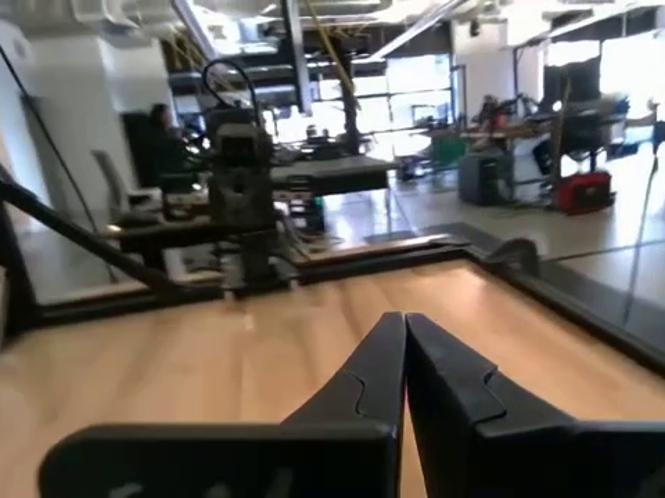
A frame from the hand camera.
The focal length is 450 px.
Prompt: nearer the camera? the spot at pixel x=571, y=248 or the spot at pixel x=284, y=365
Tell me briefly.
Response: It's the spot at pixel x=284, y=365.

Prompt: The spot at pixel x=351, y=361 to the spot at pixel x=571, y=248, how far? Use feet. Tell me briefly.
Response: Looks like 12.2 feet.

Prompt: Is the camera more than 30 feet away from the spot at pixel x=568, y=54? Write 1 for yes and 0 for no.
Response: 0

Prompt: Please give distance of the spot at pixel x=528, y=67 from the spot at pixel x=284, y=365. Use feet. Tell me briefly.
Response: About 19.0 feet, straight-line.

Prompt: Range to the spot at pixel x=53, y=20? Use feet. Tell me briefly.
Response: Maybe 15.9 feet.

